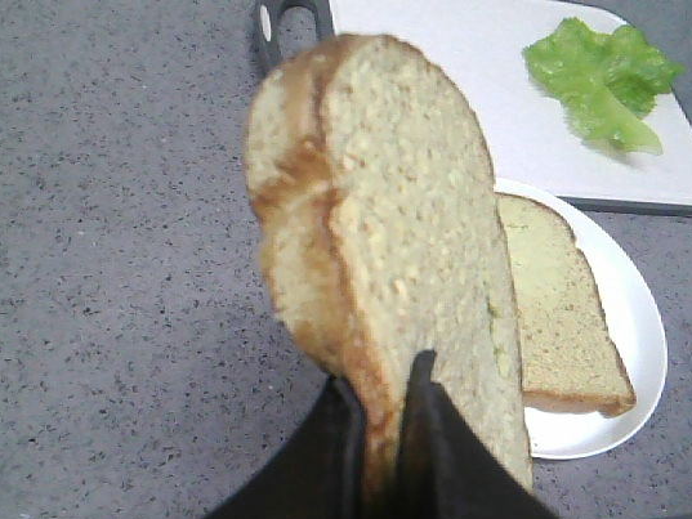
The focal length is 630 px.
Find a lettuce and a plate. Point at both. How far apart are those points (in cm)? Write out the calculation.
Lettuce: at (608, 77), depth ≈ 50.5 cm
Plate: at (562, 437), depth ≈ 33.6 cm
Offset in the image plane ≈ 25.8 cm
Depth offset = 50.5 − 33.6 = 16.9 cm
Distance = √(offset in the image plane² + depth offset²) = √(25.8² + 16.9²) = 30.8 cm
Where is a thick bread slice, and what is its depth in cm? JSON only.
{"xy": [574, 367], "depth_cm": 33.6}
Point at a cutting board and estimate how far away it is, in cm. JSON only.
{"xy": [476, 39], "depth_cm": 51.4}
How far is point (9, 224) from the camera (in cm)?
31.5
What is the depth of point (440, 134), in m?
0.149
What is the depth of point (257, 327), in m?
0.324
